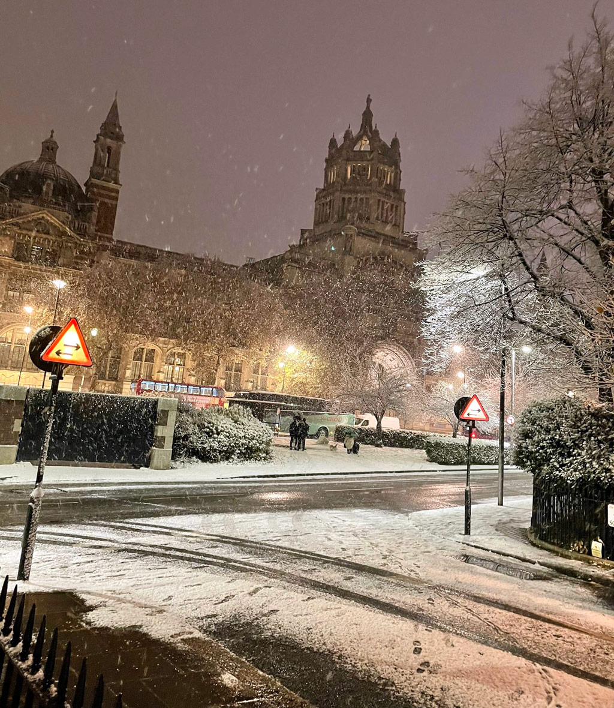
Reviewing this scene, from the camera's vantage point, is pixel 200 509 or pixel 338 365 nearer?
pixel 200 509

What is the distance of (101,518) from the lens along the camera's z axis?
352 inches

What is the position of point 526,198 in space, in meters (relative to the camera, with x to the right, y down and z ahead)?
(4.56, -3.23, 10.28)

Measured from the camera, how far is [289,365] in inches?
2021

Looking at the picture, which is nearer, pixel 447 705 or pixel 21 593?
pixel 447 705

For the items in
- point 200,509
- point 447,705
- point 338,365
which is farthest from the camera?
point 338,365

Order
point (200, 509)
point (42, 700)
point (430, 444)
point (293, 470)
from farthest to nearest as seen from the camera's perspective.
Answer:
point (430, 444) > point (293, 470) > point (200, 509) > point (42, 700)

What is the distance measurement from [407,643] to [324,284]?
199 ft

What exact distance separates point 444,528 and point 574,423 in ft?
11.2

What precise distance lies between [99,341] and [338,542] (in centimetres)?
4547

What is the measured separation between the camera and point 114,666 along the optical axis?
3695 mm

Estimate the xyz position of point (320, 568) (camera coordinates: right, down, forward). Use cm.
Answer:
(18, 294, 679)

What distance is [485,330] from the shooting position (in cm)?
1202

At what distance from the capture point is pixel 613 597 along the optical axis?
653 cm

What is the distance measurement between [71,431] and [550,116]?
15978mm

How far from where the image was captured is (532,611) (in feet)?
18.9

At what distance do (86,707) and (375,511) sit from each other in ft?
30.9

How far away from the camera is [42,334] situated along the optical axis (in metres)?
6.26

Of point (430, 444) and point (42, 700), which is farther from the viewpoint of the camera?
point (430, 444)

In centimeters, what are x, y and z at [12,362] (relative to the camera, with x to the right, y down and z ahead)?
(-2866, 85, 4828)

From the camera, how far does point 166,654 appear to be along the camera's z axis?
395 cm

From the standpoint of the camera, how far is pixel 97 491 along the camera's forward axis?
12.2 m

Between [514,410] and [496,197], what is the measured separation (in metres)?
26.8
